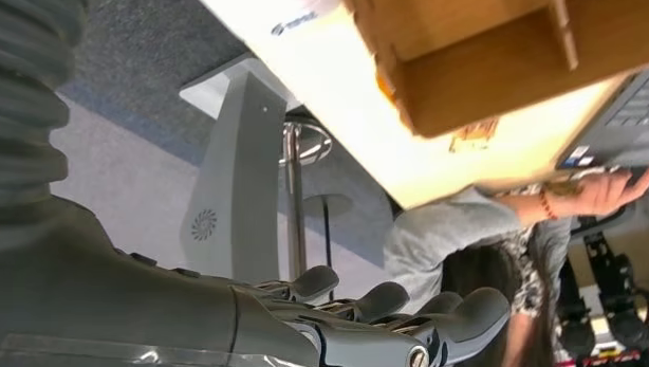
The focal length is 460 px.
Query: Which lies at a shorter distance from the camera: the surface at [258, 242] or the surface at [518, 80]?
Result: the surface at [518, 80]
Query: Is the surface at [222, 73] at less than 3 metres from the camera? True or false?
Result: true
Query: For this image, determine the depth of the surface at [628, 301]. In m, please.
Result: around 1.71 metres
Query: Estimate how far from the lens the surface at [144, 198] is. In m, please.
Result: around 2.36 metres
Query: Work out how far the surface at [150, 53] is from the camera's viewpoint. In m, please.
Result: around 1.49 metres
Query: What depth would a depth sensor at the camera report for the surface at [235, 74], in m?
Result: around 1.55 metres
